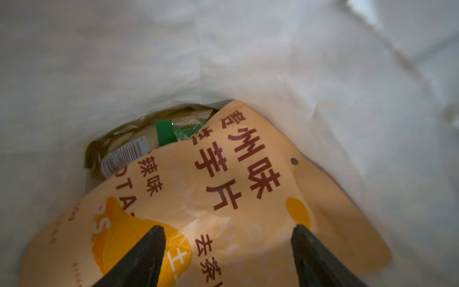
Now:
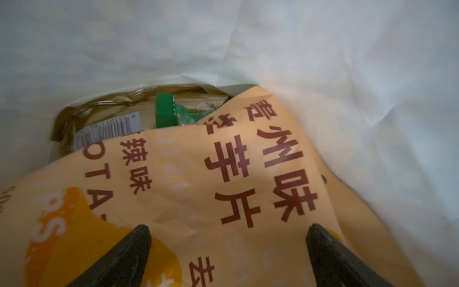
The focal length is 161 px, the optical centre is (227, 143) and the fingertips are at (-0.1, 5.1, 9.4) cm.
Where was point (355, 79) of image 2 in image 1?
[289, 89]
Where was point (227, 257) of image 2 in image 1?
[221, 233]
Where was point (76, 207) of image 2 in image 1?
[114, 210]
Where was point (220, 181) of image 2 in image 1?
[208, 177]
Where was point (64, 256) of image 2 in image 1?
[112, 242]
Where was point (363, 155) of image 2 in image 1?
[311, 139]
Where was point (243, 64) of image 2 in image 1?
[216, 87]
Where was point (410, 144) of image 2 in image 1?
[331, 129]
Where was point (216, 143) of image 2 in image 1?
[200, 150]
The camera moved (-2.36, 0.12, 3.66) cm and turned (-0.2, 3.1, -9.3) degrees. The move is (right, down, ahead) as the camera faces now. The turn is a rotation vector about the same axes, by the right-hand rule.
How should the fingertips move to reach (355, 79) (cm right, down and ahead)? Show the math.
Match in image 1: (289, 89)
Lens distortion: small
With the camera's turn undone = (289, 89) rotated by (0.2, -3.1, 9.3) degrees = (287, 99)
Parallax in x = 287 - 355 = -68 px
Pixels from centre = 287 - 227 = 60 px
Depth = (focal length * move right - pixels from centre * move ahead) / parallax = (161 * (-2.36) - 60 * 3.66) / (-68) = (-379.96 - 219.6) / (-68) = -599.56 / (-68) = 8.8 cm
Right of the camera: about 7.0 cm
Down from the camera: about -3.3 cm
Offset = (right, down, depth) - fingertips = (7.0, -3.3, 8.8) - (-0.1, 5.1, 9.4) = (7.1, -8.4, -0.6) cm
Would the fingertips close on that exact spot? no
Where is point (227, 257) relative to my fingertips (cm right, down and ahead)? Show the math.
Match in image 1: (221, 233)
Lens distortion: small
With the camera's turn undone = (221, 233) rotated by (0.2, -3.1, 9.3) degrees = (198, 230)
Parallax in x = 198 - 227 = -29 px
Pixels from centre = 198 - 227 = -29 px
Depth = (focal length * move right - pixels from centre * move ahead) / parallax = (161 * (-2.36) - (-29) * 3.66) / (-29) = (-379.96 - (-106.14)) / (-29) = -273.82 / (-29) = 9.4 cm
Right of the camera: about 0.0 cm
Down from the camera: about 6.3 cm
Offset = (right, down, depth) - fingertips = (0.0, 6.3, 9.4) - (-0.1, 5.1, 9.4) = (0.1, 1.2, 0.0) cm
Would the fingertips close on that exact spot? maybe
